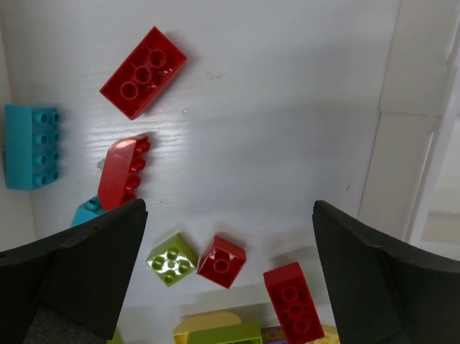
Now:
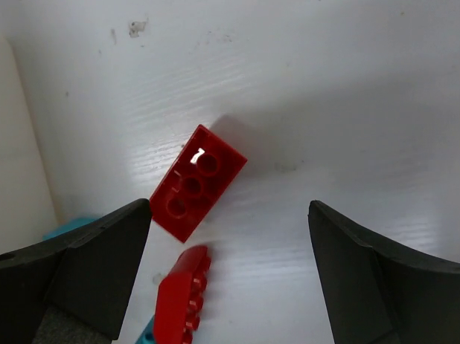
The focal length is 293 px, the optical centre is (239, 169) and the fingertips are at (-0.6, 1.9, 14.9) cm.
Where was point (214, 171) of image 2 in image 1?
[162, 65]
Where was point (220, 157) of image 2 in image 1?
[167, 54]
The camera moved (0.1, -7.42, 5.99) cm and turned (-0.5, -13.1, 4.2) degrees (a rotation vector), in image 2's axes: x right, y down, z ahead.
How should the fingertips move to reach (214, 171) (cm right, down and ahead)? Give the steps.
Same point in image 1: (162, 65)
Lens distortion: small
With the camera's turn undone = (162, 65) rotated by (0.5, 13.1, -4.2) degrees = (223, 69)
Shift in y = 69 - 171 = -102 px
Pixels from centre = 69 - 169 = -100 px
Depth = (focal length * move down - pixels from centre * move ahead) / shift = (293 * (-7.42) - (-100) * 5.99) / (-102) = (-2174.06 - (-599)) / (-102) = -1575.06 / (-102) = 15.4 cm
Right of the camera = (x - centre x) * depth / focal length = (214 - 239) * 15.4 / 293 = -1.3 cm
Down from the camera = (y - centre y) * depth / focal length = (171 - 169) * 15.4 / 293 = 0.1 cm
Offset = (right, down, depth) - fingertips = (-1.3, 0.1, 15.4) - (-0.6, 1.9, 14.9) = (-0.7, -1.8, 0.5) cm
Is that point where the fingertips would close? no
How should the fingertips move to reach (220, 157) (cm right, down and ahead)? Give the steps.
Same point in image 1: (167, 54)
Lens distortion: small
With the camera's turn undone = (167, 54) rotated by (0.5, 13.1, -4.2) degrees = (227, 58)
Shift in y = 58 - 157 = -99 px
Pixels from centre = 58 - 169 = -111 px
Depth = (focal length * move down - pixels from centre * move ahead) / shift = (293 * (-7.42) - (-111) * 5.99) / (-99) = (-2174.06 - (-664.89)) / (-99) = -1509.17 / (-99) = 15.2 cm
Right of the camera = (x - centre x) * depth / focal length = (220 - 239) * 15.2 / 293 = -1.0 cm
Down from the camera = (y - centre y) * depth / focal length = (157 - 169) * 15.2 / 293 = -0.6 cm
Offset = (right, down, depth) - fingertips = (-1.0, -0.6, 15.2) - (-0.6, 1.9, 14.9) = (-0.4, -2.5, 0.3) cm
Is that point where the fingertips would close? no
